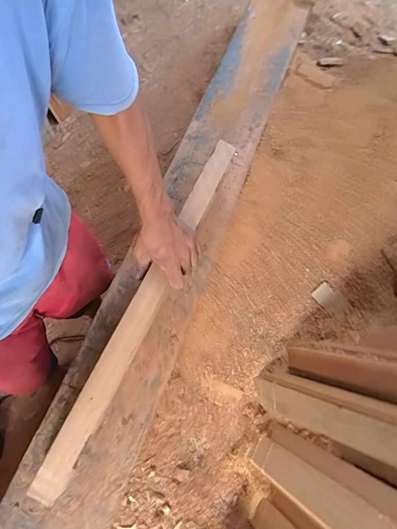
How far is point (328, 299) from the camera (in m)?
0.791
